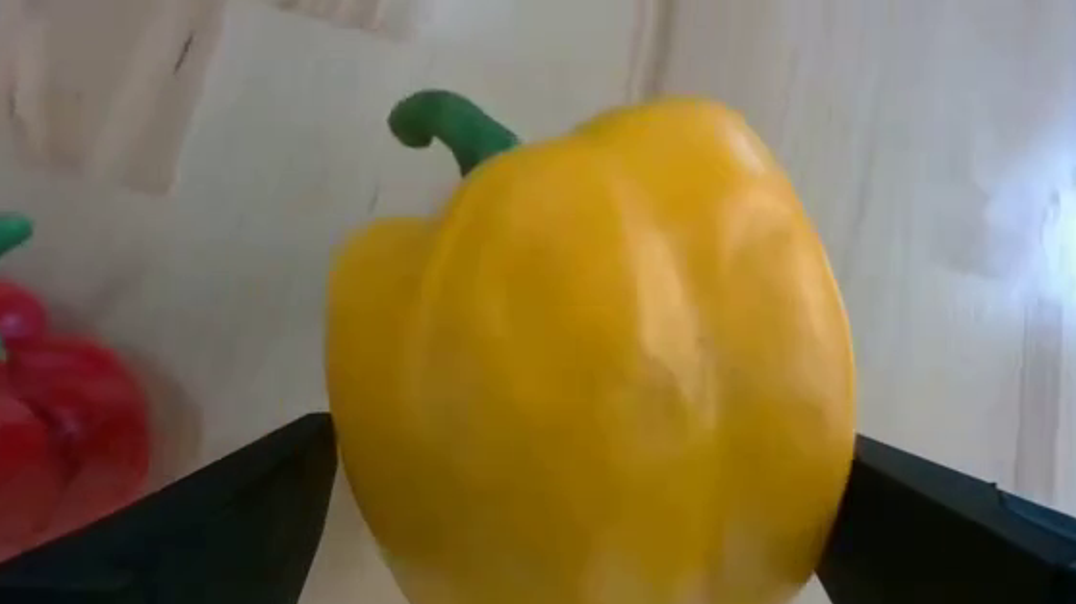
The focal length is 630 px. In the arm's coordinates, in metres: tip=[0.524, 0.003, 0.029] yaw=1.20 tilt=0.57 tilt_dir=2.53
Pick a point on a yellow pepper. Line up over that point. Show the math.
Yellow pepper: at (593, 383)
Going straight down, the gripper lands at: (571, 453)
Error right in the picture ≈ -0.008 m (measured in the arm's xy plane; from this camera angle, the point appears right of the landing spot)
Error up in the picture ≈ 0.006 m
Picture right, in the arm's axes = (cos(yaw), sin(yaw)) = (cos(1.20), sin(1.20)) = (0.362, 0.932)
Picture up, in the arm's axes = (-sin(yaw), cos(yaw)) = (-0.932, 0.362)
Move = error right * picture right + error up * picture up = -0.008 * (0.362, 0.932) + 0.006 * (-0.932, 0.362) = (-0.008, -0.005) m
New position = tip + move = (0.524, 0.003) + (-0.008, -0.005) = (0.516, -0.002) m
Distance to move = sqrt((-0.008)^2 + (-0.005)^2) = 0.009 m
Lined up before the move (within 0.02 m)? 0.009 < 0.02, so yes
